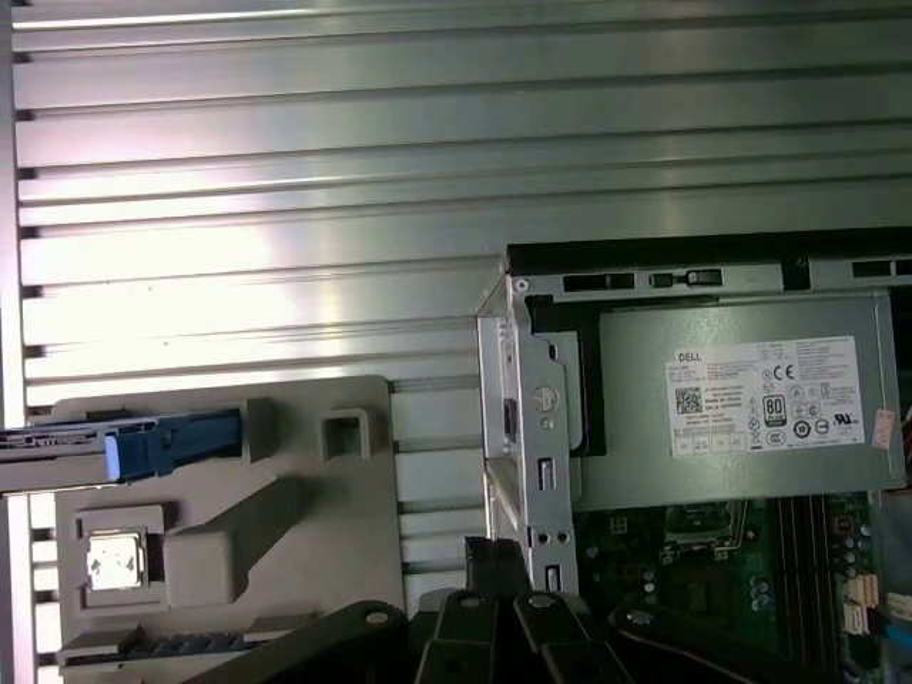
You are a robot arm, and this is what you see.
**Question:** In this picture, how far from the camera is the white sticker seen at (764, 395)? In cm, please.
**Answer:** About 21.9 centimetres.

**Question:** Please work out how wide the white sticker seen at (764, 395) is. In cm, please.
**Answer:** About 4.2 centimetres.

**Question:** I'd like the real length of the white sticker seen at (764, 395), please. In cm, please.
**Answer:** About 7.7 centimetres.

